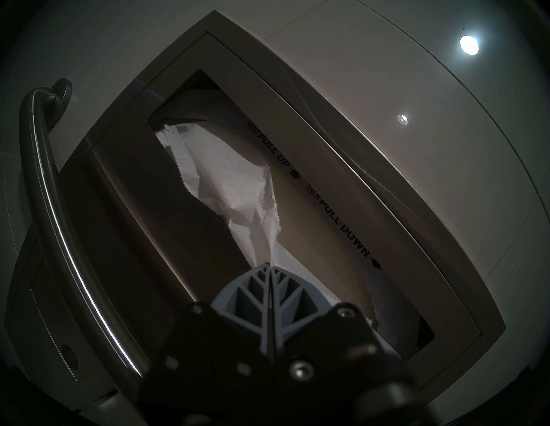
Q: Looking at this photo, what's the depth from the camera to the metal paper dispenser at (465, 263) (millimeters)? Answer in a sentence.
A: The metal paper dispenser at (465, 263) sits about 140 mm away.
